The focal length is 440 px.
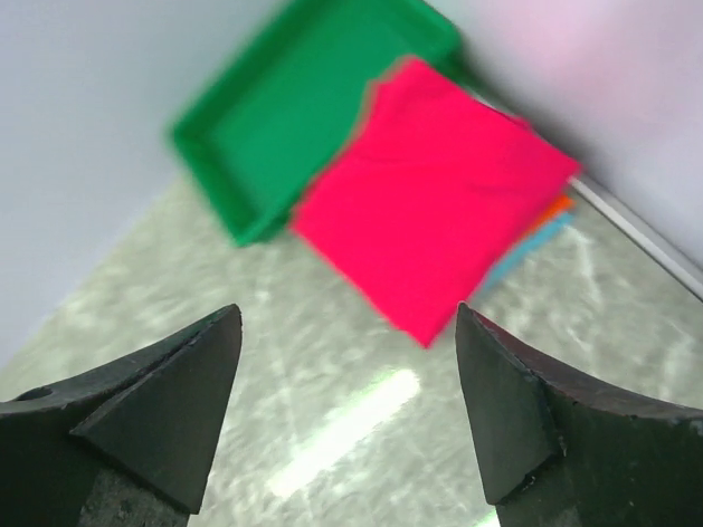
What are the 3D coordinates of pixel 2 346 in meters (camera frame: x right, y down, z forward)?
(-0.614, 0.147, 0.781)

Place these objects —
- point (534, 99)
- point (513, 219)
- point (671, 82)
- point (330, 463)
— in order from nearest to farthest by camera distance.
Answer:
point (671, 82) < point (513, 219) < point (534, 99) < point (330, 463)

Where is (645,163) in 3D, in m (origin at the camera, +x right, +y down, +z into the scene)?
(0.261, -0.089, 0.379)

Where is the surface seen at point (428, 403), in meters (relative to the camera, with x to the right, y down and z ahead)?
(0.086, 0.156, 0.487)

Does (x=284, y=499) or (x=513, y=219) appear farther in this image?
(x=284, y=499)

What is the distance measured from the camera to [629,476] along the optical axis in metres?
0.054

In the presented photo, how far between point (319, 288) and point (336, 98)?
266 mm

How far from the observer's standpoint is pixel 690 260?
428 mm

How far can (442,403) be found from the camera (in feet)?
1.578

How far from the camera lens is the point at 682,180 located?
1.157 ft

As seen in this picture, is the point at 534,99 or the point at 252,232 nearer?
the point at 534,99

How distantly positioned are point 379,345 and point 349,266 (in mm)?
106

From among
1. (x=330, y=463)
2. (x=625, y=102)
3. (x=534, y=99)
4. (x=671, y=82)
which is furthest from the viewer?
(x=330, y=463)

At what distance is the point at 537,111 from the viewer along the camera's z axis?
48.6cm

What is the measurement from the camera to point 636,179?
41.1 cm

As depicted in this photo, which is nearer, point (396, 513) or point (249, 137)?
point (396, 513)

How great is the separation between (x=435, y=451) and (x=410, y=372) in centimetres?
8.8

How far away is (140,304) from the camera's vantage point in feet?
2.280

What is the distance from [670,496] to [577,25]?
0.359 meters

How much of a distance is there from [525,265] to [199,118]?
0.504 m

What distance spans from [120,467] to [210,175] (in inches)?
23.90

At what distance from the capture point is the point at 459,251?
0.444 m

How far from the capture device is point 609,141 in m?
0.402
